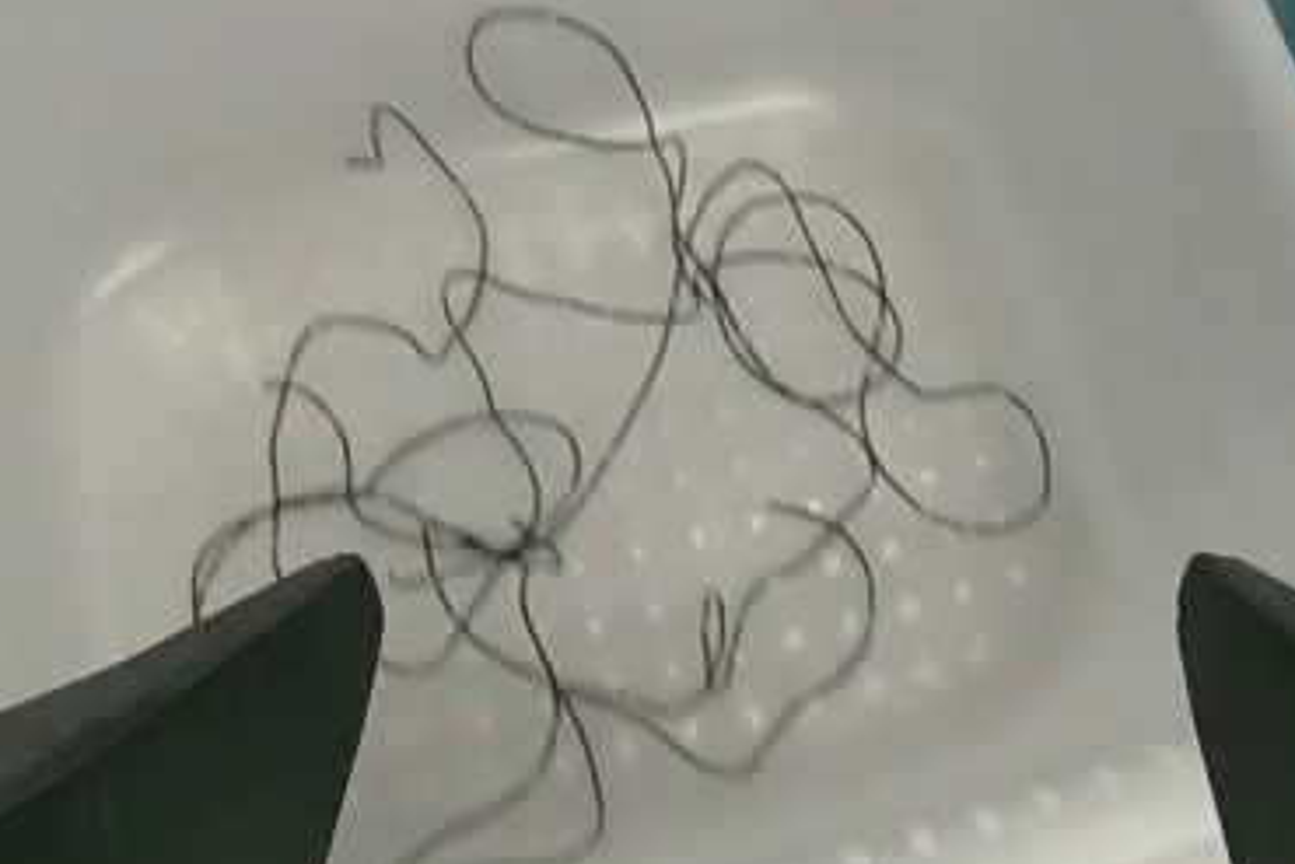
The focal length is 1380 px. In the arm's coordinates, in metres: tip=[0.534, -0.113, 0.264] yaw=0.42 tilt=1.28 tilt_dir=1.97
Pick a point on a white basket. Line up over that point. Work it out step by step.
White basket: pixel (29, 50)
Going straight down, the gripper lands at: (745, 835)
Offset right in the image ≈ -0.183 m
Offset up in the image ≈ 0.179 m
Image right, in the arm's axes = (cos(yaw), sin(yaw)) = (cos(0.42), sin(0.42)) = (0.913, 0.408)
Image up, in the arm's axes = (-sin(yaw), cos(yaw)) = (-0.408, 0.913)
Move = offset right * image right + offset up * image up = -0.183 * (0.913, 0.408) + 0.179 * (-0.408, 0.913) = (-0.240, 0.089) m
New position = tip + move = (0.534, -0.113) + (-0.240, 0.089) = (0.294, -0.024) m
Distance to move = sqrt((-0.240)^2 + 0.089^2) = 0.256 m
Lined up to begin with (within 0.02 m)? 0.256 >= 0.02, so no
